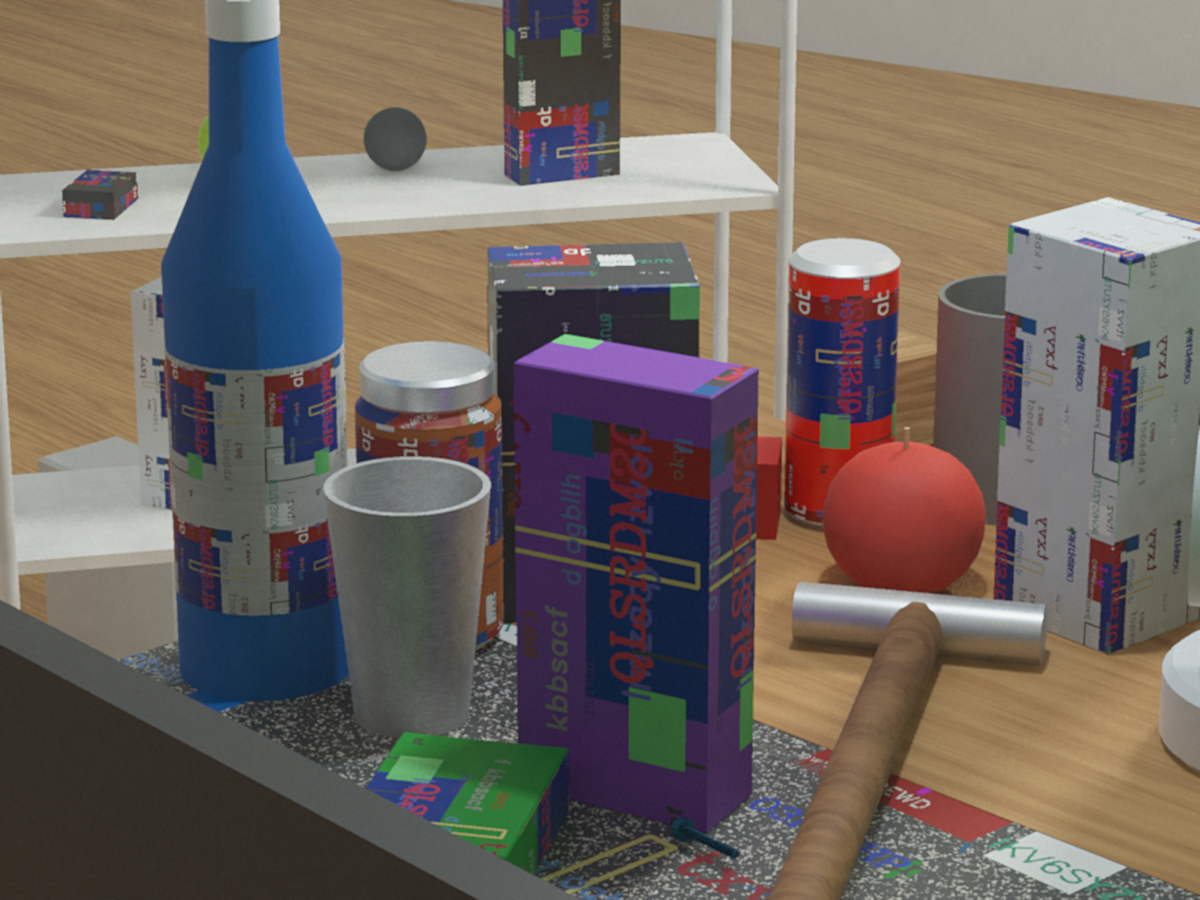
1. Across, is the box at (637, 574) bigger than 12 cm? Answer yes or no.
No
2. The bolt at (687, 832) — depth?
136 cm
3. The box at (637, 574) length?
19 cm
